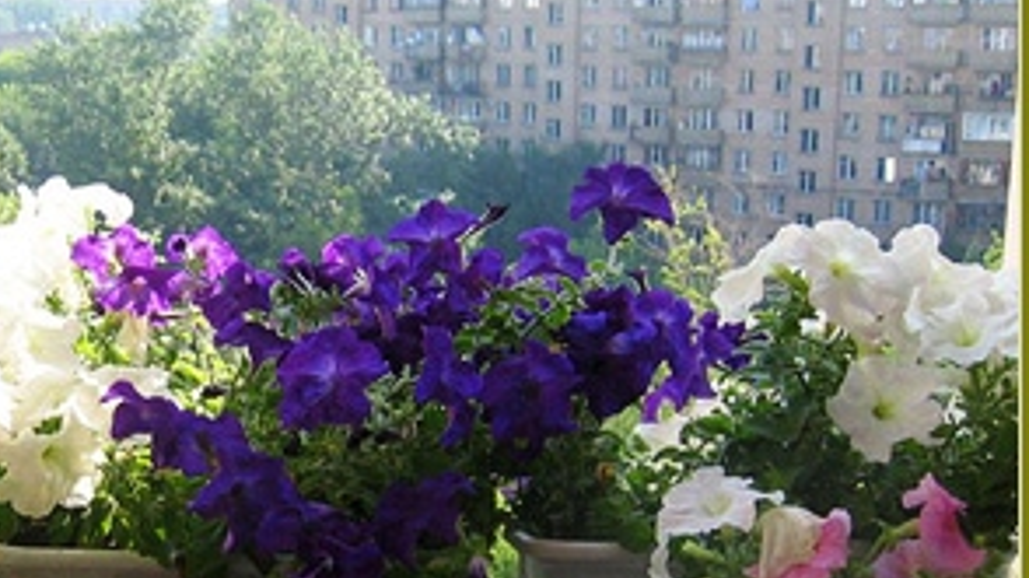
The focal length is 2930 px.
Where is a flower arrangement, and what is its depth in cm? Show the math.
Position in the image: (407, 397)
Edges: (155, 467), (680, 299)
Size in pixels = √((680 - 155)² + (467 - 299)²) = 551 px
Real size ≈ 47.7 cm
Distance from the camera = focal length × real size / size in pixels = 2930 × 47.7 / 551 = 253.6 cm
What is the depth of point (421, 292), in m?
2.604
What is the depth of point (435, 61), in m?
3.000
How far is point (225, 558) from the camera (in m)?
2.511
